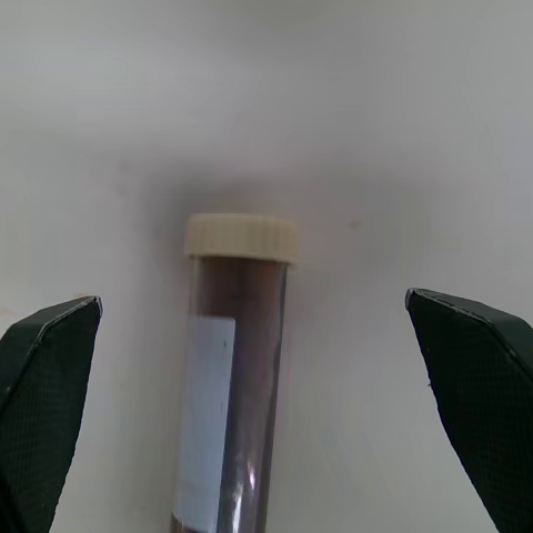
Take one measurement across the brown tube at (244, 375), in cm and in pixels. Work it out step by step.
True size ≈ 2.6 cm
Endpoints: (187, 372), (277, 377)
Apparent size = √((277 - 187)² + (377 - 372)²) = 90 px
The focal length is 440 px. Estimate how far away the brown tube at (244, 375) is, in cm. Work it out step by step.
Depth = focal length · true size / apparent size = 440 · 2.6 / 90 = 12.7 cm
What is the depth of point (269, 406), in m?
0.13
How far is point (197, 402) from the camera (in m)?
0.13
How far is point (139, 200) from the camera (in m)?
0.16
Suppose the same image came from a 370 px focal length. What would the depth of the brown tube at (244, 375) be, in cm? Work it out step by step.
Depth = focal length · true size / apparent size = 370 · 2.6 / 90 = 10.7 cm
